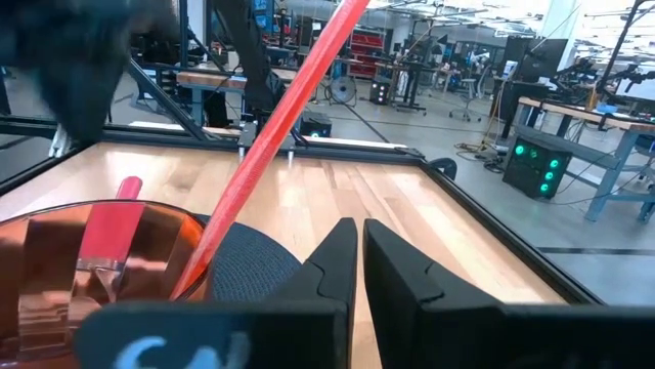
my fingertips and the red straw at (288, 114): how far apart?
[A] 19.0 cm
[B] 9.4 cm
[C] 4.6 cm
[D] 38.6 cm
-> [C] 4.6 cm
